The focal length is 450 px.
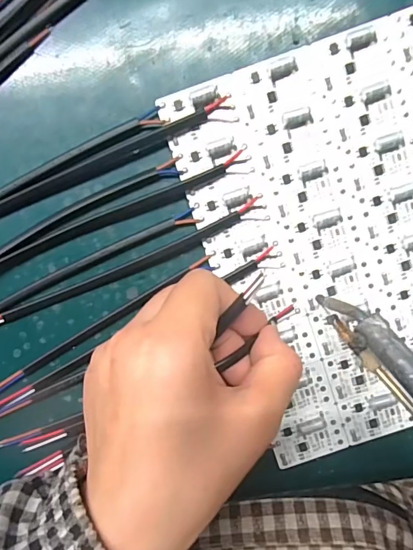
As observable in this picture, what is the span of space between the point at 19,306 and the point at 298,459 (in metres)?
0.171

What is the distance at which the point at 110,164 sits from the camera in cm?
22.8

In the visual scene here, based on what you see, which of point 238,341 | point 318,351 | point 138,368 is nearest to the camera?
point 138,368

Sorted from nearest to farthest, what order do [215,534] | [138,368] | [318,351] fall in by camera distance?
[138,368] < [318,351] < [215,534]

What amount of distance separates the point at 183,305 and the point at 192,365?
0.085 ft

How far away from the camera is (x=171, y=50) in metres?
0.225

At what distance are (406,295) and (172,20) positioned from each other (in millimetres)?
183

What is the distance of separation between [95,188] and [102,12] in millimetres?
84

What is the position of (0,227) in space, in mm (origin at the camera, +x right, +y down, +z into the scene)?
(-106, -24, 227)

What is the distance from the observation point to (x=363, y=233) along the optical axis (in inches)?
9.30

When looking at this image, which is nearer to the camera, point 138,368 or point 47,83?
point 138,368

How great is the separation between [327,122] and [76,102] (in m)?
0.125

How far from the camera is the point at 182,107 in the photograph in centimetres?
22.4

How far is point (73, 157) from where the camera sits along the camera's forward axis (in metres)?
0.224

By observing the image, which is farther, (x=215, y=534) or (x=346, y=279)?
(x=215, y=534)

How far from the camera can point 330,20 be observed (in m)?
0.227

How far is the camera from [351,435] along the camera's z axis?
244mm

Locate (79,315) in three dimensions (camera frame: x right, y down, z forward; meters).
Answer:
(-0.067, 0.022, 0.234)

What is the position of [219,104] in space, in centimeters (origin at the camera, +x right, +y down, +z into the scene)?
(0.6, -8.4, 22.6)

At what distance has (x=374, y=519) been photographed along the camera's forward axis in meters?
0.285

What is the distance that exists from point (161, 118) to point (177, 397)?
0.450 feet

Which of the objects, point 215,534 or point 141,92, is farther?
point 215,534

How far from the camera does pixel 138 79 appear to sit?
0.739 feet
